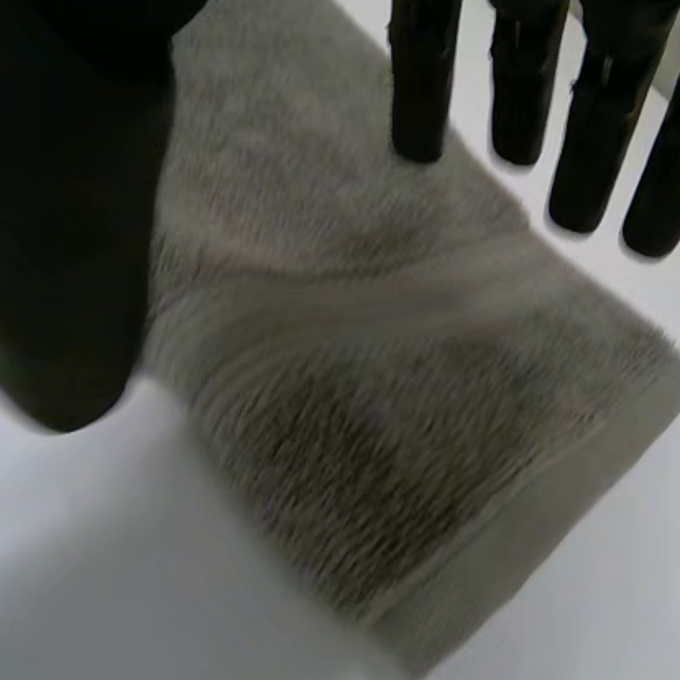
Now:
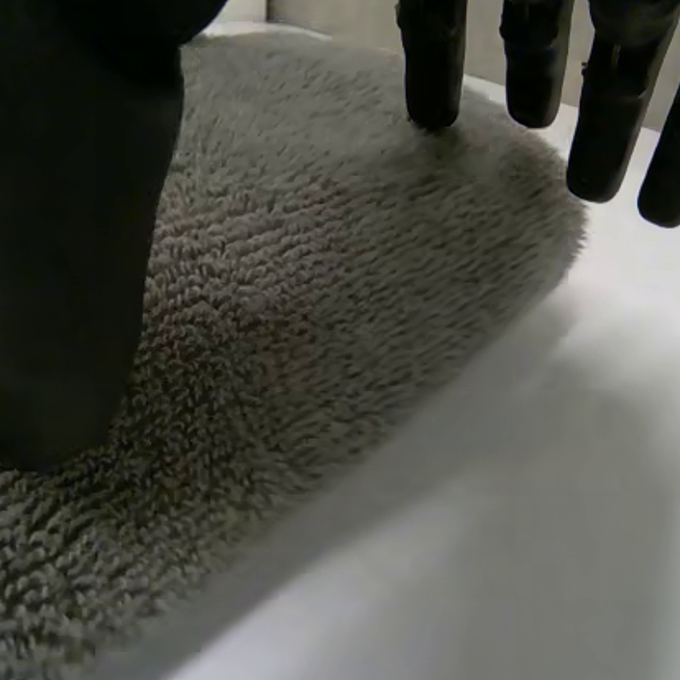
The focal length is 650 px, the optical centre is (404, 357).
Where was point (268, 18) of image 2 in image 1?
out of view
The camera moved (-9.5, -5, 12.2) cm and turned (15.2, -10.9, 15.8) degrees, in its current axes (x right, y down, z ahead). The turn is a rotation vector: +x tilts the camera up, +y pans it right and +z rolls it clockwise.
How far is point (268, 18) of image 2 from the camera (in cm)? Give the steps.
In image 1: out of view, so can't triangulate
Estimated depth ~ 84.0 cm
